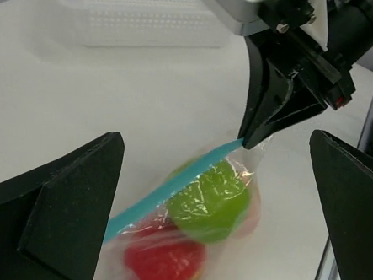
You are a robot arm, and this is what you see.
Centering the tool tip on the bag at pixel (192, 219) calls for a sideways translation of two centimetres to the left.
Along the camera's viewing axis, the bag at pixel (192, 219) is twenty-nine centimetres out.
